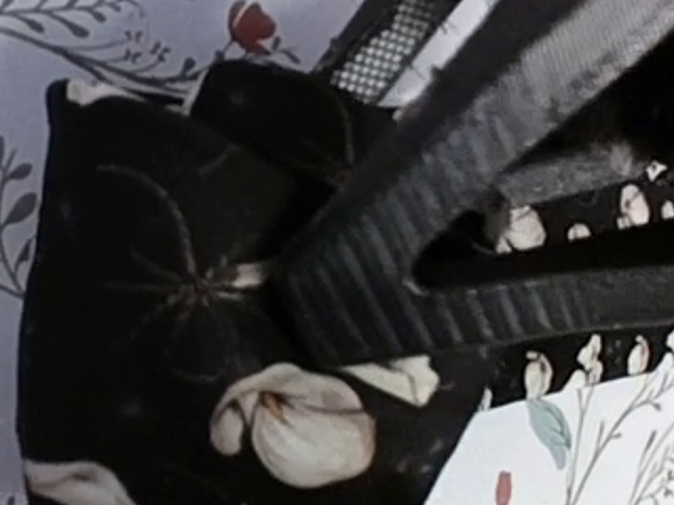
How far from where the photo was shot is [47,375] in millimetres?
76

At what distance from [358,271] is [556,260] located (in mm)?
26

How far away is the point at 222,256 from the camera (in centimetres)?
7.7

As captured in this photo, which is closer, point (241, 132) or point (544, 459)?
point (241, 132)

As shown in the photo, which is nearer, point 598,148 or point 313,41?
point 598,148

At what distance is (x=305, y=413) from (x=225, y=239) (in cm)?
2.2

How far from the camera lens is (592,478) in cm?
19.1

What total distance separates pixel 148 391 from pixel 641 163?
0.314 feet

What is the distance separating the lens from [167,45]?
0.13 metres

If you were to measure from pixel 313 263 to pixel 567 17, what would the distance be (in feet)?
0.12

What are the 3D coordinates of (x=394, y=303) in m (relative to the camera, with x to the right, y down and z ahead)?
(0.006, 0.006, 0.081)

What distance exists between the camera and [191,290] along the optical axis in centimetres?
7.6

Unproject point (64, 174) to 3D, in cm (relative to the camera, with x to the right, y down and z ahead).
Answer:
(-3.1, -0.9, 7.9)

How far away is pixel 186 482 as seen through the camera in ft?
0.24

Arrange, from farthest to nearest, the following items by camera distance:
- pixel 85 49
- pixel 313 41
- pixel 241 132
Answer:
pixel 313 41 → pixel 85 49 → pixel 241 132

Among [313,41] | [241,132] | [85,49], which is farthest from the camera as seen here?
[313,41]

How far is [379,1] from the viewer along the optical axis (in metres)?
0.10

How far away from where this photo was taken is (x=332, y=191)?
0.09 m

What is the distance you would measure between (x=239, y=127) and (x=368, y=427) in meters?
0.04

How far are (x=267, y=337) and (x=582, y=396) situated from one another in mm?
140

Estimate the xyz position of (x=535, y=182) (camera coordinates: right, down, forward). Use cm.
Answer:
(3.3, -1.1, 11.7)

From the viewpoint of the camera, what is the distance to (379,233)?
0.08 m

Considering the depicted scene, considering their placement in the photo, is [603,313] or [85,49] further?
[85,49]
